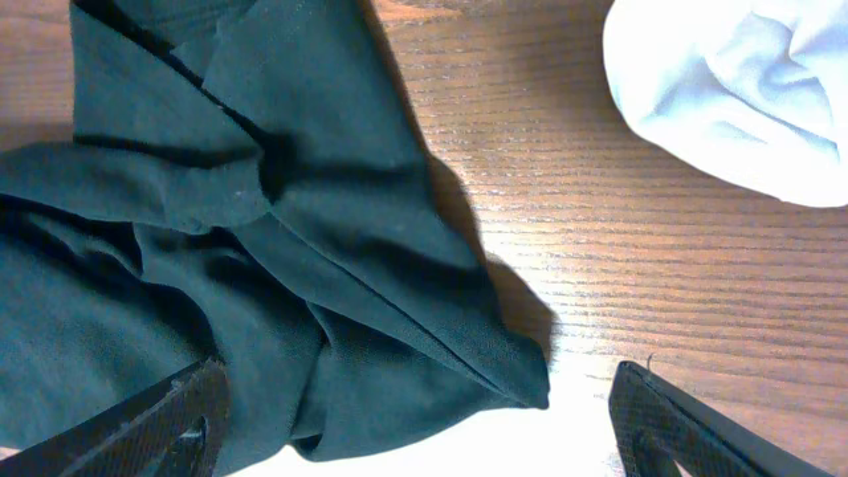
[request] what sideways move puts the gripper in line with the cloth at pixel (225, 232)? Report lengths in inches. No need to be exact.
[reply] Left 4 inches.
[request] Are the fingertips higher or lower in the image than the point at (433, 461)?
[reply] Higher.
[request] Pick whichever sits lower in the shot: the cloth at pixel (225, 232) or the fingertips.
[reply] The fingertips.
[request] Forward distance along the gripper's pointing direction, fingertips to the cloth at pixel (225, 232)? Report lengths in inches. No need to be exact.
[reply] 5 inches.
